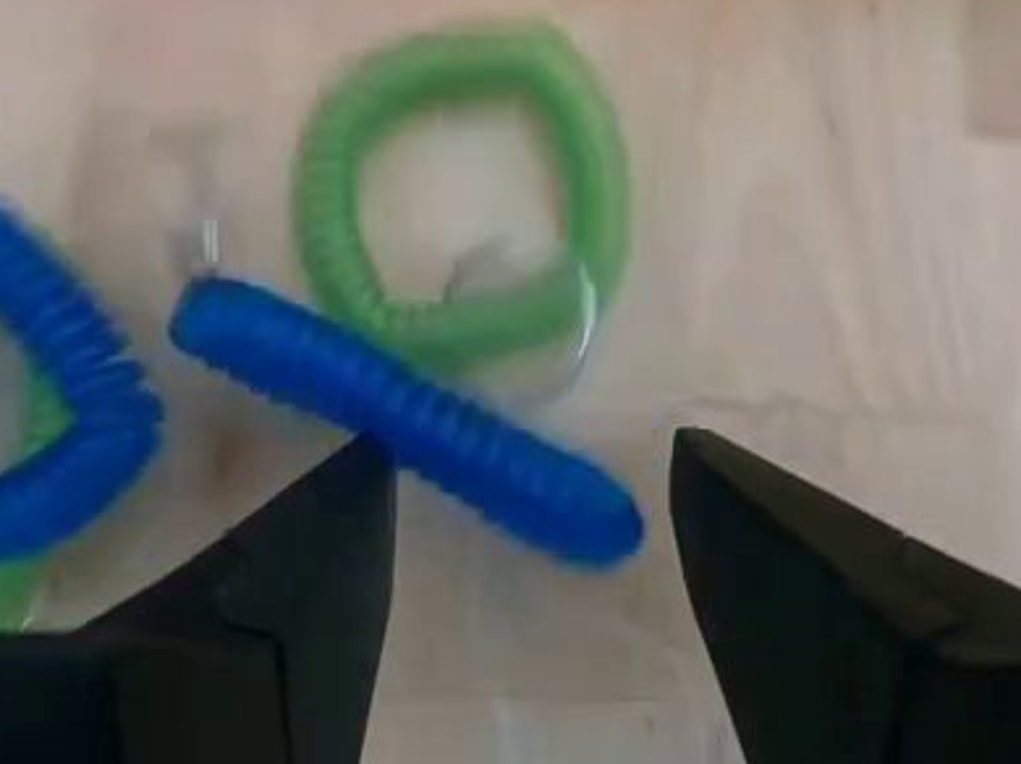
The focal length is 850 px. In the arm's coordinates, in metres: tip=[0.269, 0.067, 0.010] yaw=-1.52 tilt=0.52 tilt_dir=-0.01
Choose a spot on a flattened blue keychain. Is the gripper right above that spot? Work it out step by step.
Flattened blue keychain: at (401, 425)
Spot straight below the gripper: (532, 465)
Error right in the image ~ -0.017 m
Error up in the image ~ 0.005 m
Image right, in the arm's axes = (cos(yaw), sin(yaw)) = (cos(-1.52), sin(-1.52)) = (0.051, -0.999)
Image up, in the arm's axes = (-sin(yaw), cos(yaw)) = (0.999, 0.051)
Move = error right * image right + error up * image up = -0.017 * (0.051, -0.999) + 0.005 * (0.999, 0.051) = (0.004, 0.017) m
New position = tip + move = (0.269, 0.067) + (0.004, 0.017) = (0.273, 0.084) m
Distance to move = sqrt(0.004**2 + 0.017**2) = 0.017 m
Lined up (within 0.02 m)? 0.017 < 0.02, so yes
